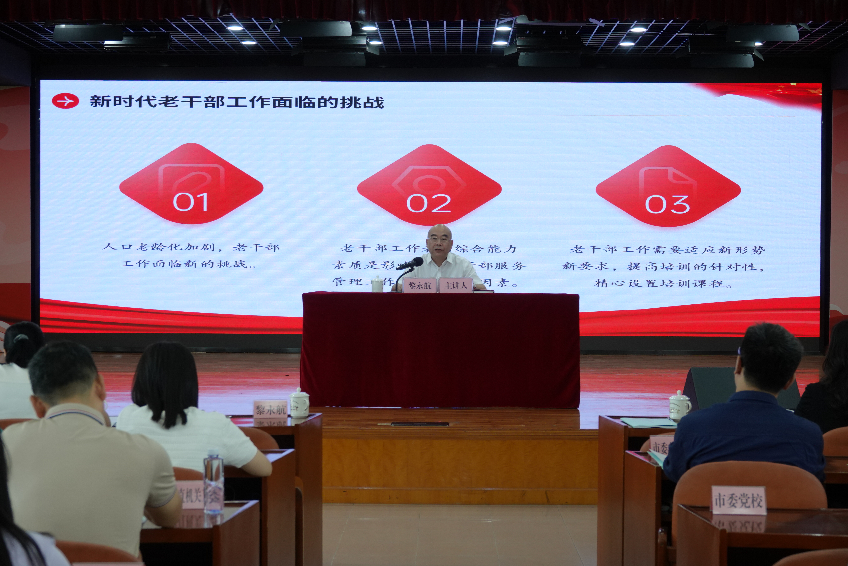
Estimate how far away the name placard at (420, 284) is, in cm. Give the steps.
Edge pixels: (402, 285), (437, 285)
Actual size ≈ 23.4 cm
Size in pixels = 437 - 402 = 35 px
Focal length ≈ 1690 px
Distance from the camera = focal length × actual size / size in pixels = 1690 × 23.4 / 35 = 1129.9 cm
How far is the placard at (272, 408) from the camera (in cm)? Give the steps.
Edge pixels: (253, 409), (287, 408)
Actual size ≈ 14.9 cm
Size in pixels = √((287 - 253)² + (409 - 408)²) = 34 px
Distance from the camera = focal length × actual size / size in pixels = 1690 × 14.9 / 34 = 740.6 cm
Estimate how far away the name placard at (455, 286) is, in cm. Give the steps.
Edge pixels: (439, 285), (472, 285)
Actual size ≈ 23.0 cm
Size in pixels = 472 - 439 = 33 px
Distance from the camera = focal length × actual size / size in pixels = 1690 × 23.0 / 33 = 1177.9 cm
